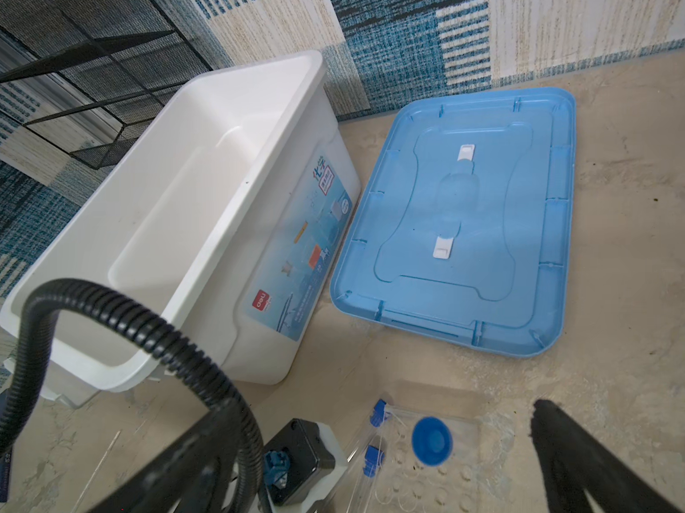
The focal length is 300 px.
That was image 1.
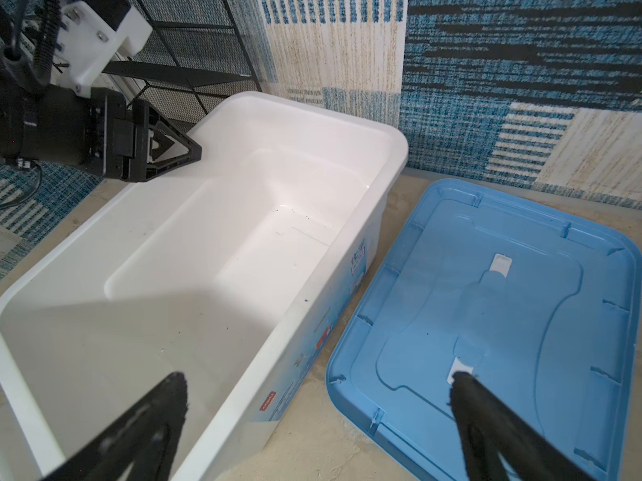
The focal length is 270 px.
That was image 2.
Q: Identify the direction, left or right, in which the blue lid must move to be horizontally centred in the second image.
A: left
